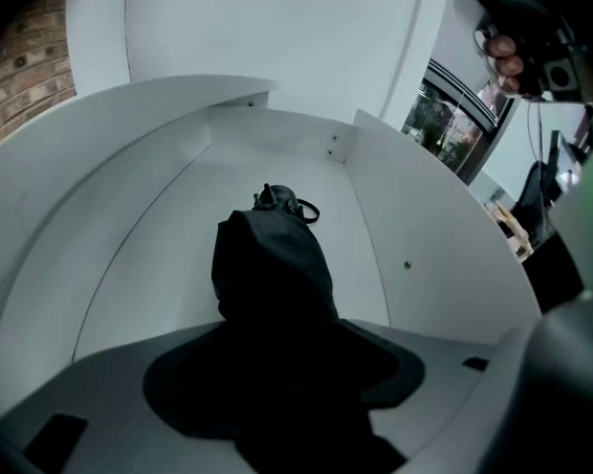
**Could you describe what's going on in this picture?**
A wide-angle view looks down past a dark gripper into a white, open box-like compartment with a black object inside, with a brick wall, a window and part of a hand around the edges.

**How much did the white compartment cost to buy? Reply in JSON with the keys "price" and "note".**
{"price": null, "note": "The photo can't tell me what it cost."}

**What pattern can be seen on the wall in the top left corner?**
It has rows of brownish bricks with lighter mortar lines between them.

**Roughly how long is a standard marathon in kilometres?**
About 42.2 kilometres

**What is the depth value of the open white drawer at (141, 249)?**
121 millimetres

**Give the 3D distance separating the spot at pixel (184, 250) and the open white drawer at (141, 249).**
52 millimetres

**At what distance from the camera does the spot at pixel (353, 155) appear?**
274 millimetres

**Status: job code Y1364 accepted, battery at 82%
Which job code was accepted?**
Y1364

